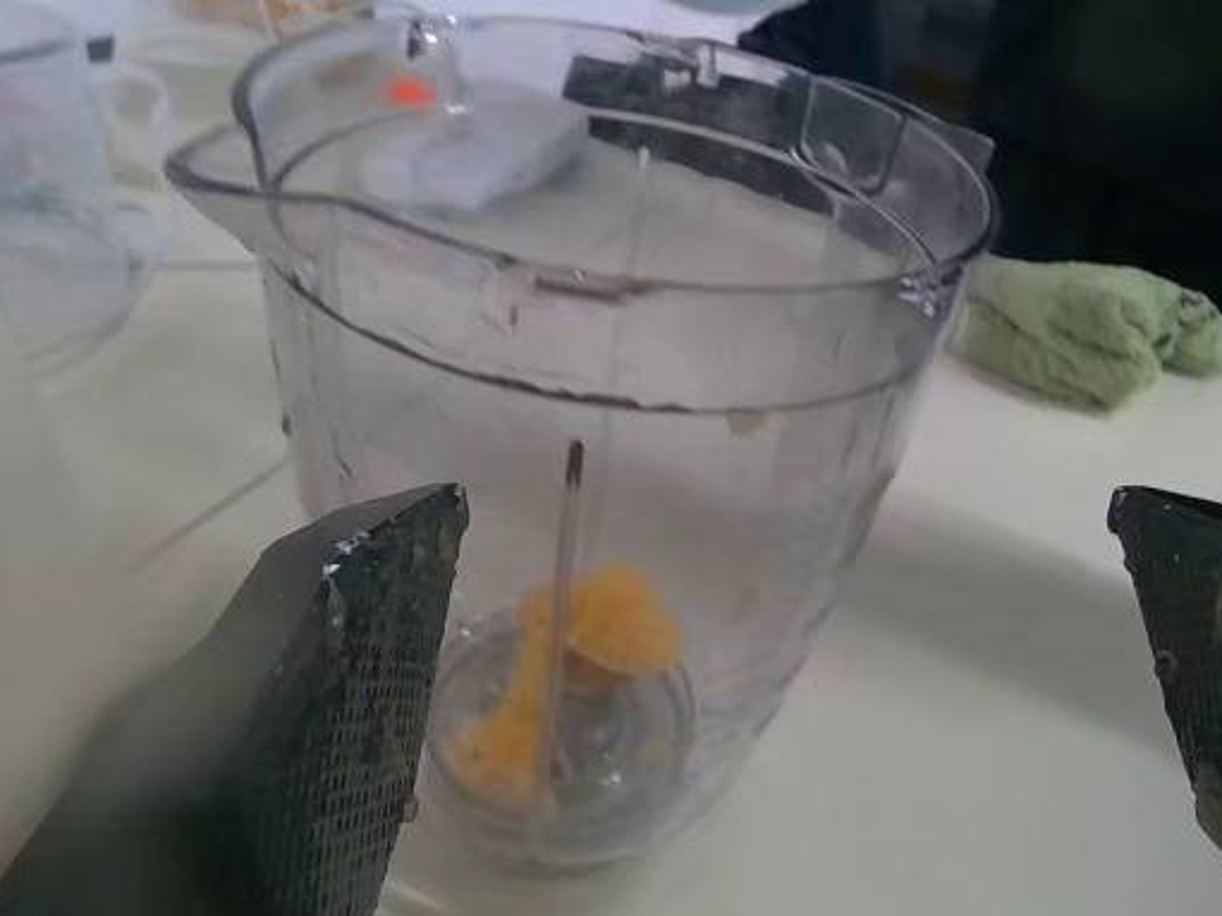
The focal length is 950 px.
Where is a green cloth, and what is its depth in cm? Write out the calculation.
Position in the image: (1098, 326)
Edge pixels: (1091, 410), (1104, 267)
Apparent size = √((1104 − 1091)² + (410 − 267)²) = 144 px
Physical size ≈ 7.3 cm
Distance from the camera = focal length × physical size / apparent size = 950 × 7.3 / 144 = 48.2 cm
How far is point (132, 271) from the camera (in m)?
0.445
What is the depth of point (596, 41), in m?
0.204
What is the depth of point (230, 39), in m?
0.505
